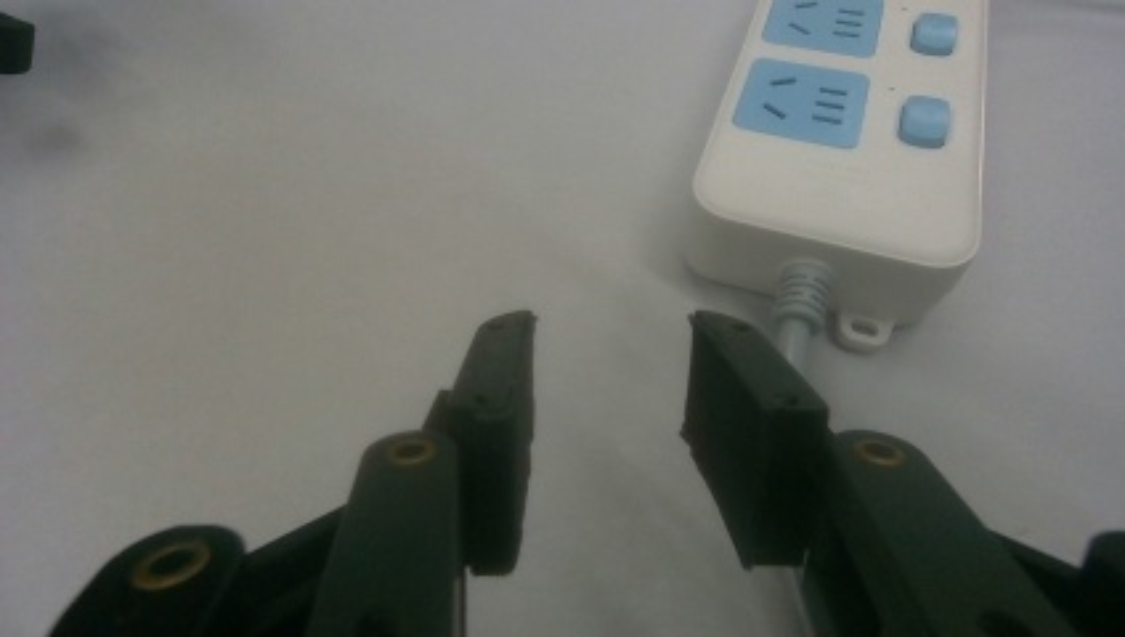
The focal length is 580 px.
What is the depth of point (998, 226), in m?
0.17
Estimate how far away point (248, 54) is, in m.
0.25
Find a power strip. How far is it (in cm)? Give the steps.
Location: (837, 176)
Endpoints: (699, 167), (980, 177)
Size in the image = sqrt((980 - 699)**2 + (177 - 167)**2) = 281 px
Actual size ~ 7.1 cm
Distance = focal length * actual size / size in the image = 580 * 7.1 / 281 = 14.7 cm
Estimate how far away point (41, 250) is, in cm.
19.5
